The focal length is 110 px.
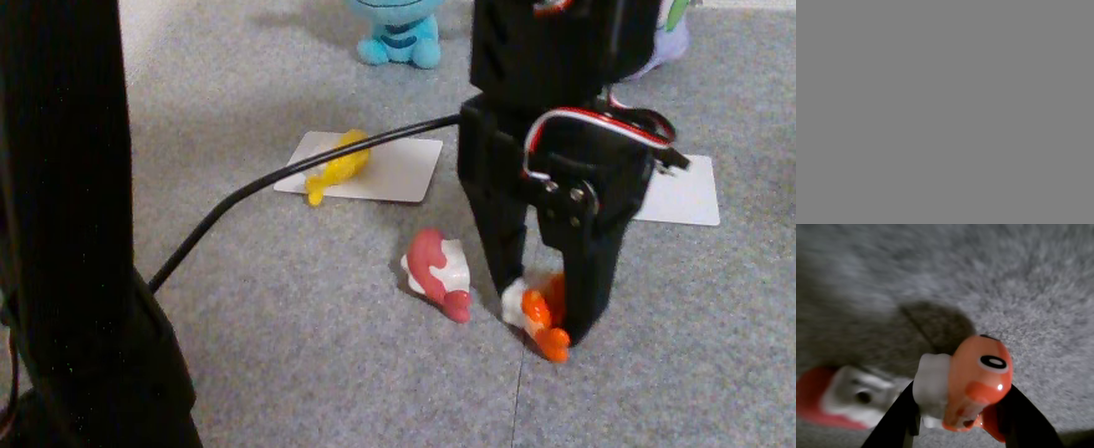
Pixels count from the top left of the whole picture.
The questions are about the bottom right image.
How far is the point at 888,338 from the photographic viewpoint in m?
0.10

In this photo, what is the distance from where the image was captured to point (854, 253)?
7.4 centimetres

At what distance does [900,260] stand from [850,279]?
0.125ft

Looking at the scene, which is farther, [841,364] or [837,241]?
[841,364]

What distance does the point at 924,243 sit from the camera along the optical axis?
0.236 ft

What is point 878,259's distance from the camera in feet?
0.25

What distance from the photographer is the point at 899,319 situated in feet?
0.31

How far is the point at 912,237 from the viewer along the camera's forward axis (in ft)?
0.23

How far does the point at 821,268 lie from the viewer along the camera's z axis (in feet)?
0.25

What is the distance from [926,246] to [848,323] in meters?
0.09

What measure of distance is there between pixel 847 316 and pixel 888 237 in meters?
0.07

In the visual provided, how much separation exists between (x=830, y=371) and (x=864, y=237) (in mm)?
124

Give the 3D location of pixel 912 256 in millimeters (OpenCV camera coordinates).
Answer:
(-19, -52, 75)

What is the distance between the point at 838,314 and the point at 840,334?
1.9 cm

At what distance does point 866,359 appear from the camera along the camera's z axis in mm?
111

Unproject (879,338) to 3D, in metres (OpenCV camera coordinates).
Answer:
(-0.055, 0.002, 0.101)

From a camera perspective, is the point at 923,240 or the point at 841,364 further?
the point at 841,364

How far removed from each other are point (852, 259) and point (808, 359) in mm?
108

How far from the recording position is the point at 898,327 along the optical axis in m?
0.10

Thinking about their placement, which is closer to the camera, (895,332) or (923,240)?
(923,240)

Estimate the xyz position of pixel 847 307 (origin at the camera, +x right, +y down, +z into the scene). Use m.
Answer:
(-0.074, -0.022, 0.090)
